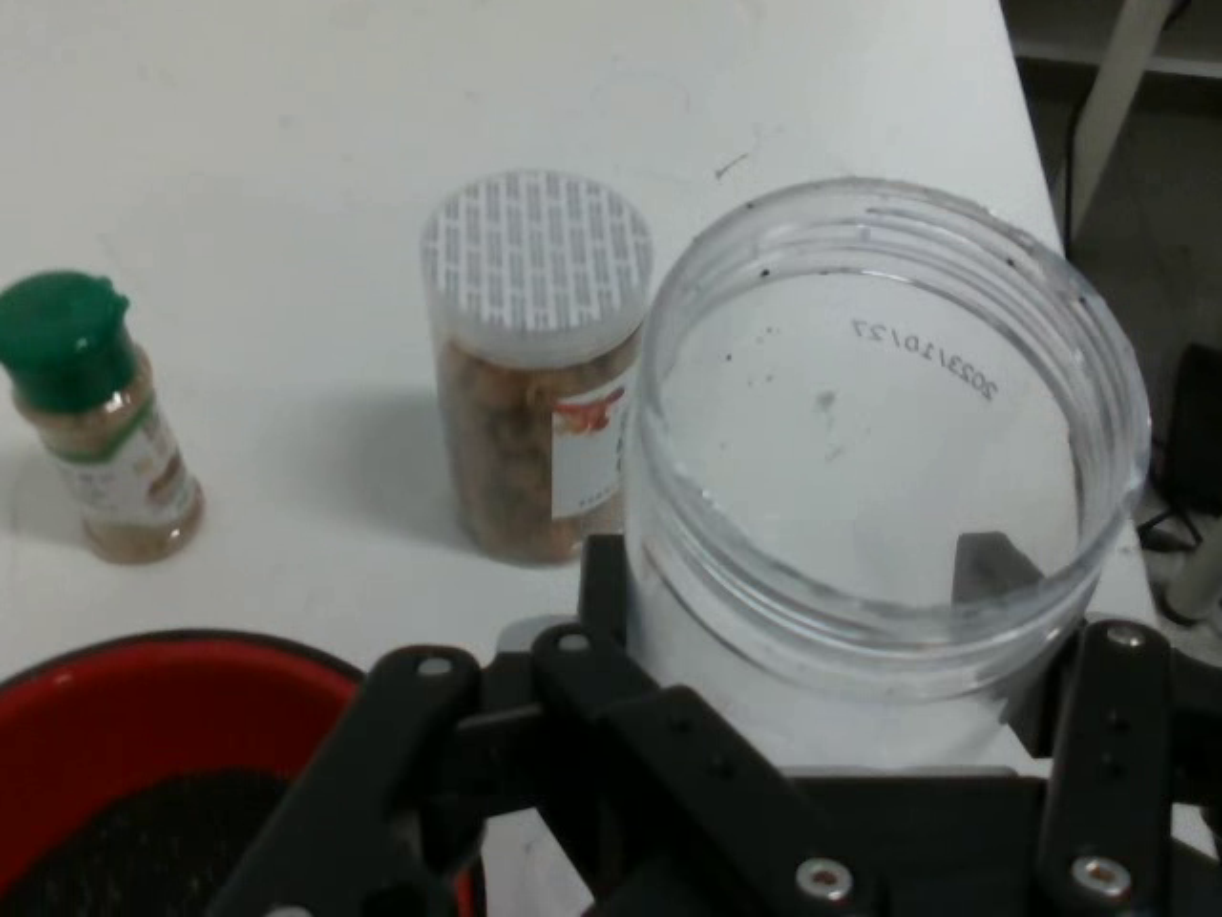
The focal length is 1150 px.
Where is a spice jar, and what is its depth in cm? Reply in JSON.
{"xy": [537, 256], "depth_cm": 31.5}
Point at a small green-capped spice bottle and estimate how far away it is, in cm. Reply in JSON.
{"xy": [83, 381], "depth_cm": 32.2}
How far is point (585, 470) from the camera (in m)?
0.352
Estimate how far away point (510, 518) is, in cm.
37.2
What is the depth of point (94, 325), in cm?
31.8
